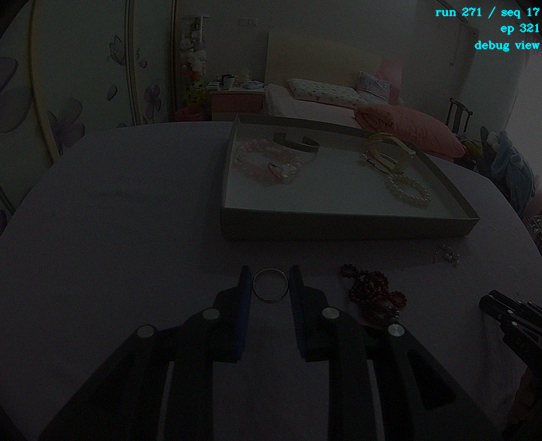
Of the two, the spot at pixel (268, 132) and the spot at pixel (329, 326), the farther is the spot at pixel (268, 132).
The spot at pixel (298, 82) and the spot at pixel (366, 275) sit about 1928mm from each other.
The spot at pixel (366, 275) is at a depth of 154mm.
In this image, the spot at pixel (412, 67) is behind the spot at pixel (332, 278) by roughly 1490mm.
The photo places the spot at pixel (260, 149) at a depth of 274mm.
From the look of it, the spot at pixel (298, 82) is 1617mm from the camera.
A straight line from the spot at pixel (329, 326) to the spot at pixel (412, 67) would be 2901mm long.
